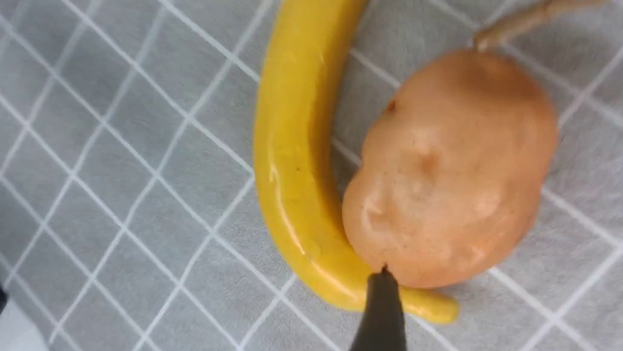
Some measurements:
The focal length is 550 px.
1. What's the distance from my viewpoint to the spot at pixel (212, 276)?
29.5 cm
2. Can you tell how far the banana at (300, 135) is from the camera?
24.1 cm
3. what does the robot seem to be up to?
probably reaching to pick up a fruit-like item
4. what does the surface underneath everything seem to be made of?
it looks like fabric.
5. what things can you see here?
there's a yellow banana, a lumpy orange-brown gourd or pear-like thing with a stem, a grey cloth with white crossing lines, and a dark gripper tip at the bottom edge.
